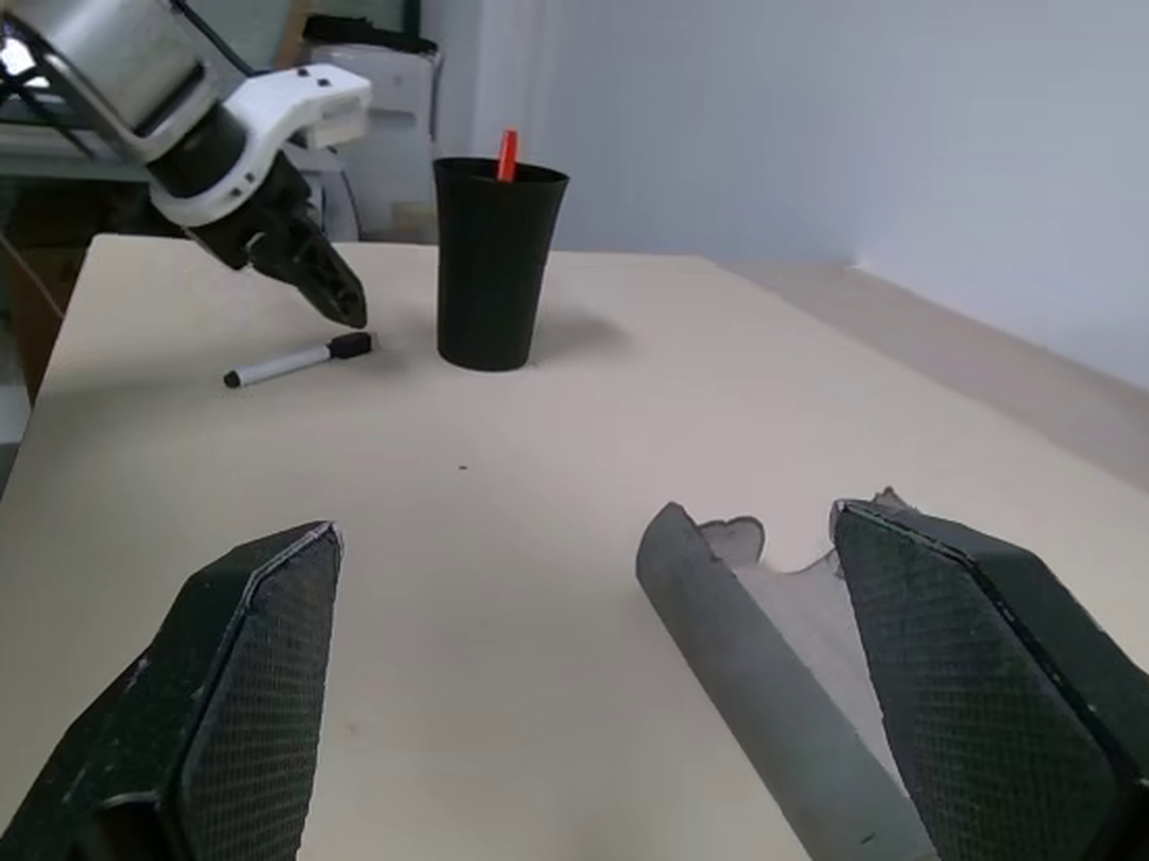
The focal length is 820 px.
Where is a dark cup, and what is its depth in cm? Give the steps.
Location: (505, 285)
Edge pixels: (440, 264), (544, 264)
Apparent size = 544 - 440 = 104 px
Actual size ≈ 6.2 cm
Distance from the camera = focal length · actual size / apparent size = 820 · 6.2 / 104 = 48.9 cm
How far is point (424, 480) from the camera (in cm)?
38.0
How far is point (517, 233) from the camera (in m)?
0.457
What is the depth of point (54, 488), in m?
0.344
